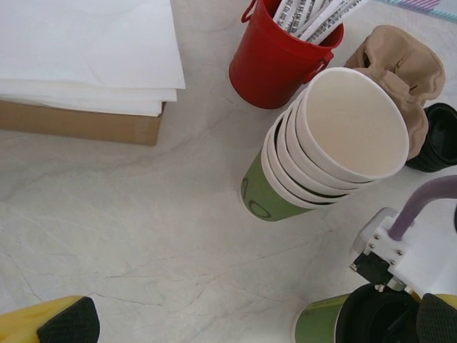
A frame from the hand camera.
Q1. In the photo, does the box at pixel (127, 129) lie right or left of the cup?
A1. left

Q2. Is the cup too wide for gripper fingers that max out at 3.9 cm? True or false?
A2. True

